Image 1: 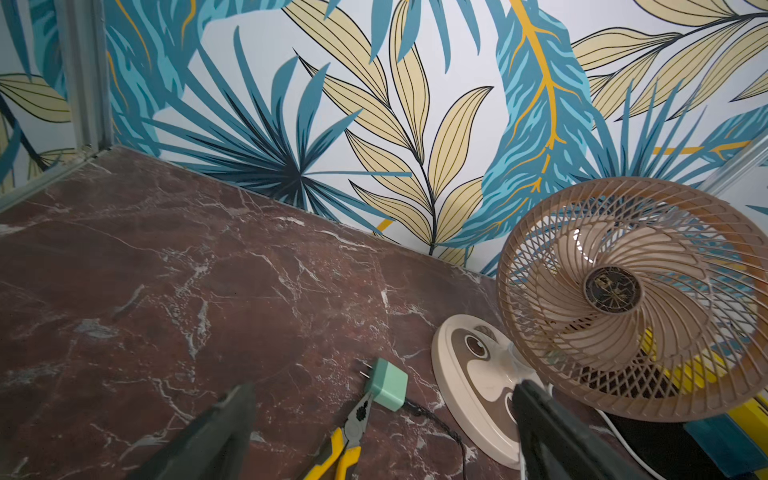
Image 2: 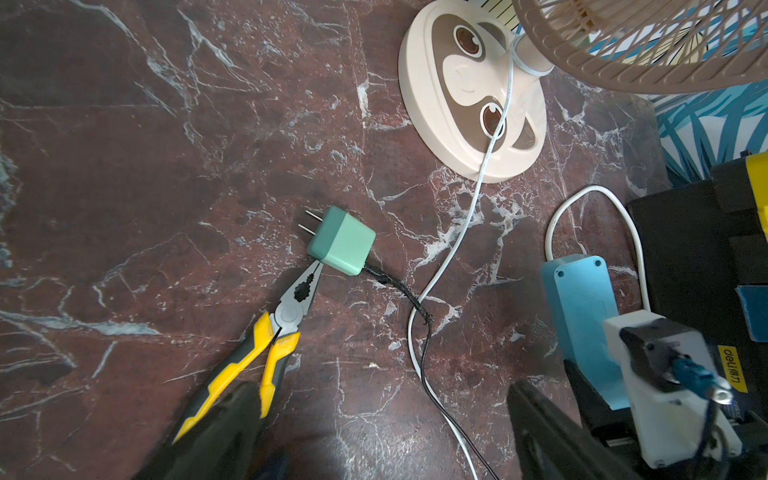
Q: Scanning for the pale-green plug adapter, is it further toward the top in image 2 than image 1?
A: Yes
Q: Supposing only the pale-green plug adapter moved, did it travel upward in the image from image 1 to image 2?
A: Yes
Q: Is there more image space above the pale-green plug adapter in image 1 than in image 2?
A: Yes
